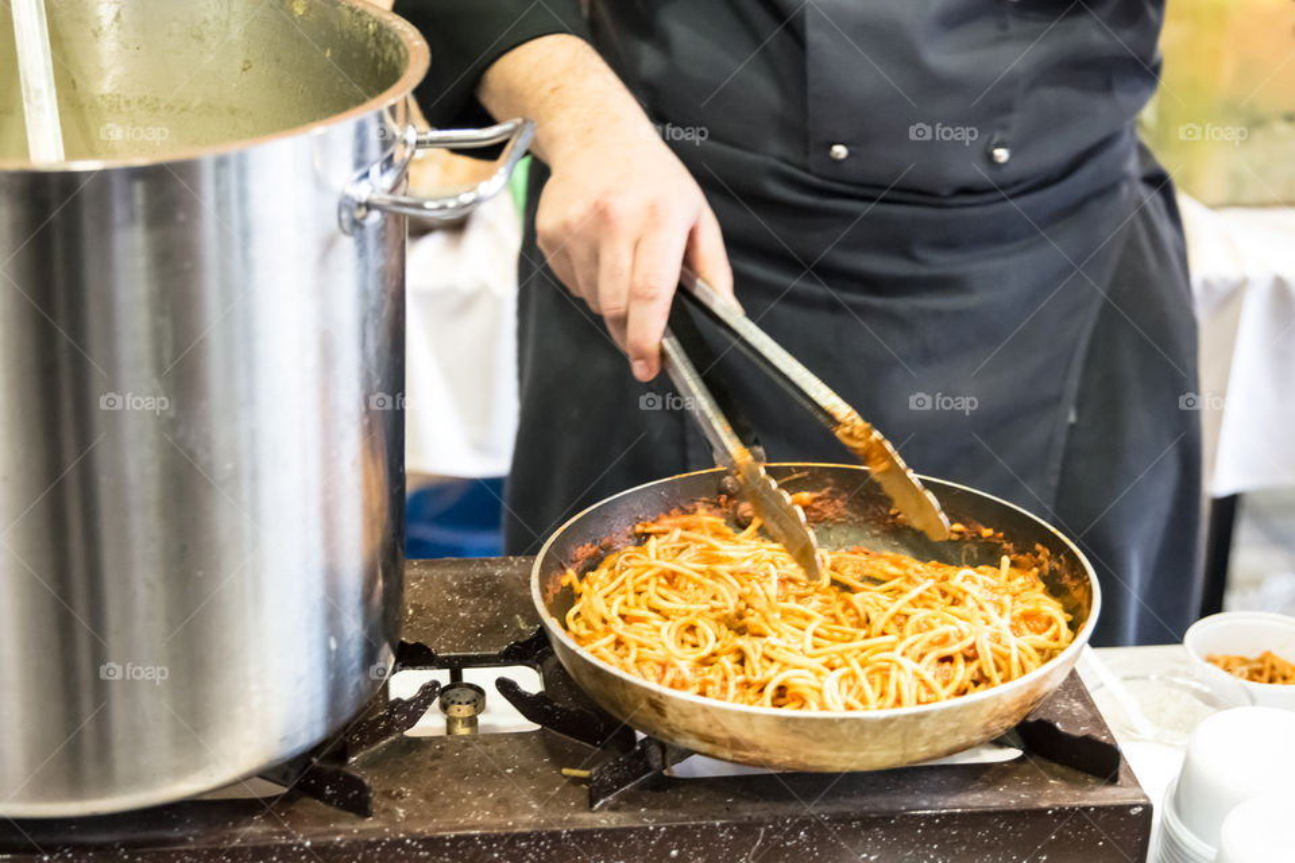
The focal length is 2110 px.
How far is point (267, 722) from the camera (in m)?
1.045
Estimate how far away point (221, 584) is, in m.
1.004
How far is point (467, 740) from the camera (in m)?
1.138
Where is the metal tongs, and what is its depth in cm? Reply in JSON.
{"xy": [807, 397], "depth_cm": 118.9}
